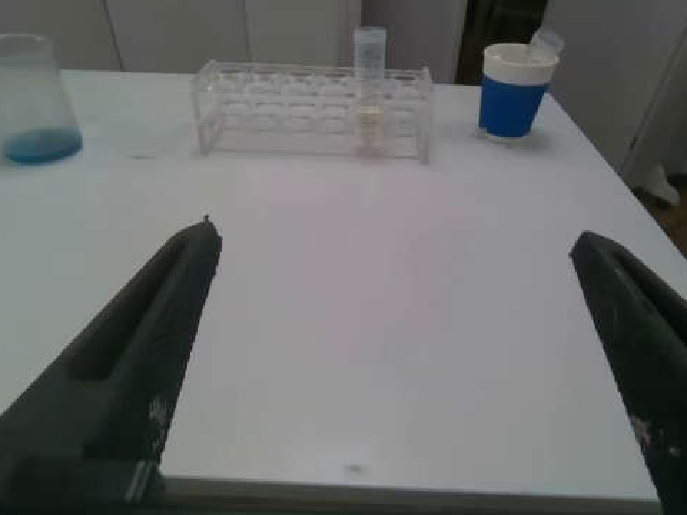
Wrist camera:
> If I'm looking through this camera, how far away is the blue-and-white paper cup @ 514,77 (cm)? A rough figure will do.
48 centimetres.
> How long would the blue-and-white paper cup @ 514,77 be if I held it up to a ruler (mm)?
98 millimetres.
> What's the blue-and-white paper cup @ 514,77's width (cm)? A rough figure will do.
6 centimetres.
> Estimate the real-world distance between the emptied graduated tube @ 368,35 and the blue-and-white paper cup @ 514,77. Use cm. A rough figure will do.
16 centimetres.
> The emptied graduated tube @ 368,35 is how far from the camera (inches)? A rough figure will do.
17 inches.
